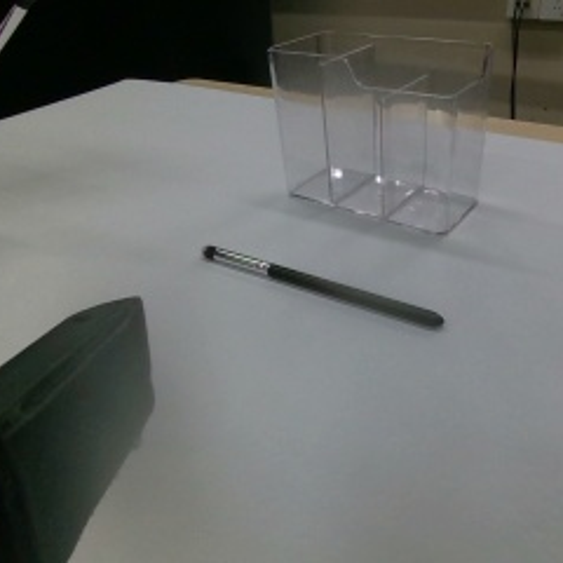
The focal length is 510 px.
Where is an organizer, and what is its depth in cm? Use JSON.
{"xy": [381, 97], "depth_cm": 28.4}
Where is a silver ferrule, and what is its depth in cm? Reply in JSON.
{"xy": [226, 256], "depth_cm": 30.2}
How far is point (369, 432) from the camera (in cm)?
20.0
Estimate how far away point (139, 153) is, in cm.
46.0
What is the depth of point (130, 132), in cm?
50.9
